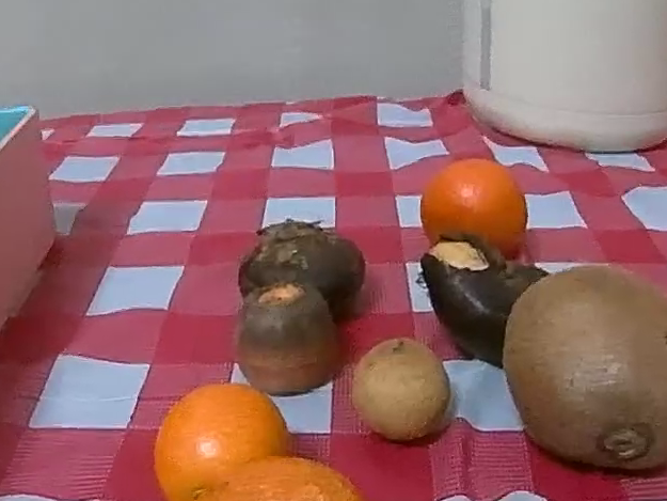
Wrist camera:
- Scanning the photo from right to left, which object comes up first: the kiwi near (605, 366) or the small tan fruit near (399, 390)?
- The kiwi.
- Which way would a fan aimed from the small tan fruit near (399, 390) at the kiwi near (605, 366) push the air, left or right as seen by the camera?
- Right.
